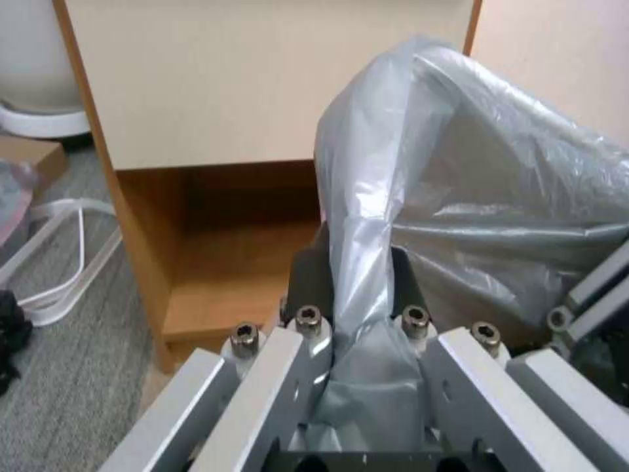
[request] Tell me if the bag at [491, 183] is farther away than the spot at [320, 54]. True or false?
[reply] false
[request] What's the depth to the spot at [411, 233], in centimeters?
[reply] 15.4
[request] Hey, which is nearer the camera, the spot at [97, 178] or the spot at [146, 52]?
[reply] spot at [146, 52]
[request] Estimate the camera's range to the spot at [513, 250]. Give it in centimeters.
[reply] 15.3
